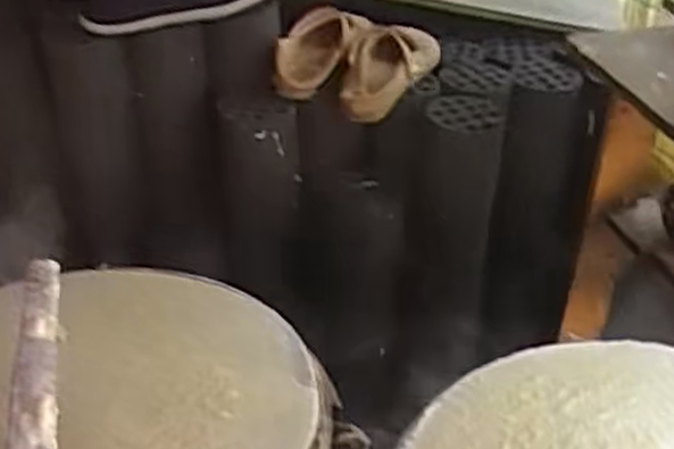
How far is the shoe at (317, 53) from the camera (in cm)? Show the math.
Opposite edges: (347, 16), (276, 89)
Real size parallel to the image plane ≈ 13.5 cm
Apparent size = √((347 - 276)² + (89 - 16)²) = 102 px
Focal length ≈ 880 px
Depth = focal length · real size / apparent size = 880 · 13.5 / 102 = 116.5 cm
